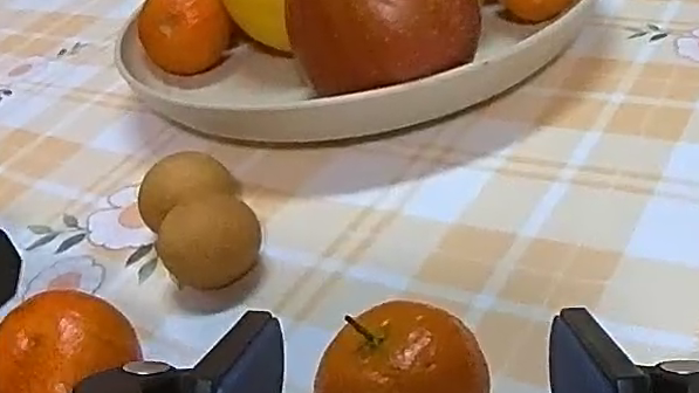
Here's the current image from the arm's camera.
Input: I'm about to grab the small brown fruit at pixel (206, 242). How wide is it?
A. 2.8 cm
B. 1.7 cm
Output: A
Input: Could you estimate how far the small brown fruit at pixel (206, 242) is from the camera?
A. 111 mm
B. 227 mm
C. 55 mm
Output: B
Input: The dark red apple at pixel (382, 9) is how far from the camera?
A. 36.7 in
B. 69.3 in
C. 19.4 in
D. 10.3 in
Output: D
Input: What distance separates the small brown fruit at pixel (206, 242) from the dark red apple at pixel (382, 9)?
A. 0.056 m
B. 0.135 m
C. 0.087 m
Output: C
